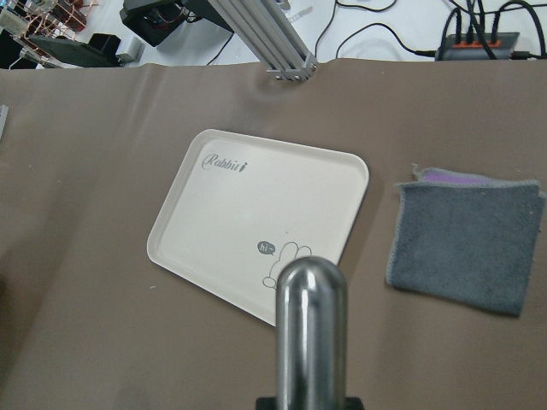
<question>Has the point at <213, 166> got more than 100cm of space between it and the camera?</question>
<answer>No</answer>
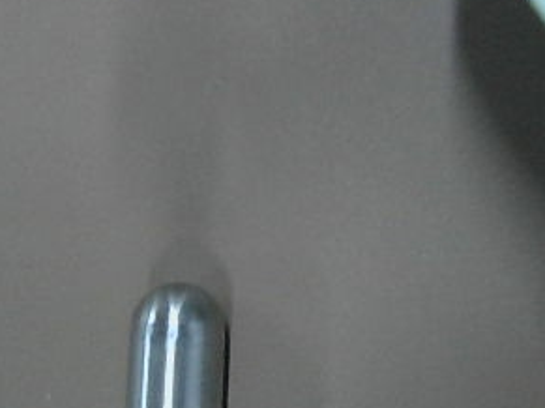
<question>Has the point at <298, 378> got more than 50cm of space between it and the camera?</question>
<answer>No</answer>
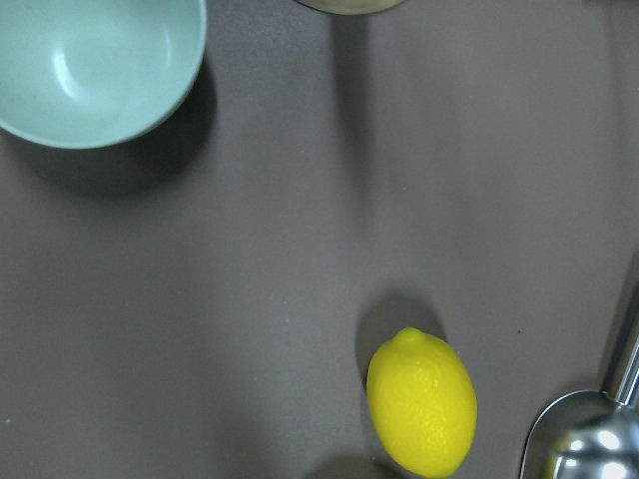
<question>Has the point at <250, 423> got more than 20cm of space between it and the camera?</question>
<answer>Yes</answer>
